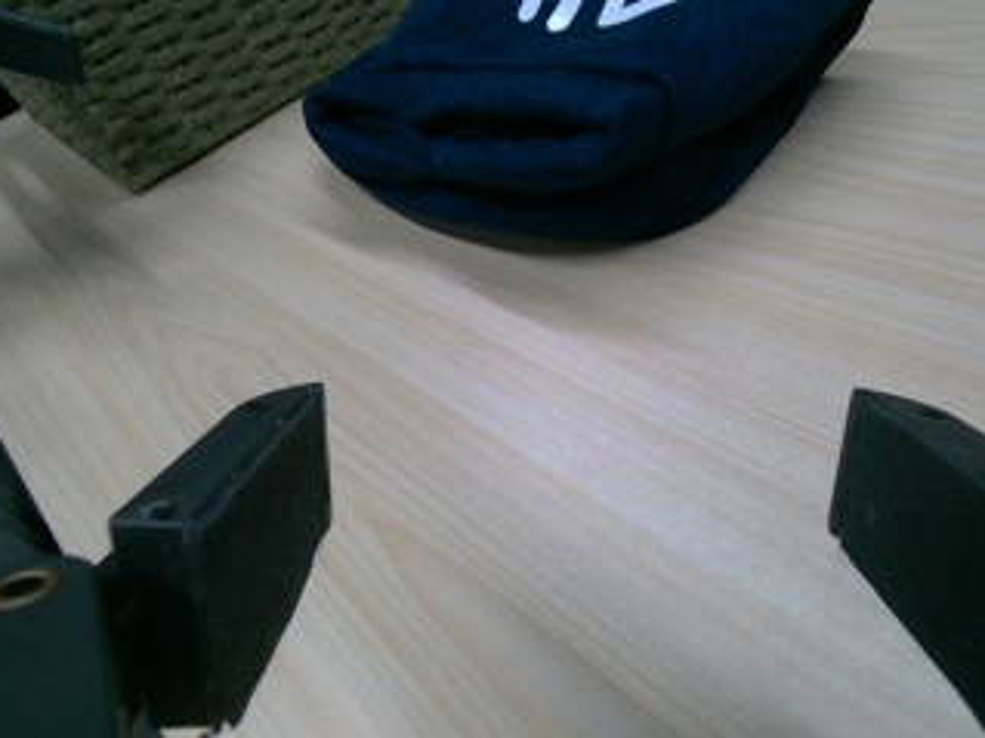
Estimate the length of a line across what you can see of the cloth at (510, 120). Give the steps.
Real size ~ 18.8 cm
Edges: (307, 120), (795, 120)
Size in pixels = 795 - 307 = 488 px
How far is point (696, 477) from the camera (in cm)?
16.4
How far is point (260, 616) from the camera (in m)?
0.075
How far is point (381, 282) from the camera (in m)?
0.256
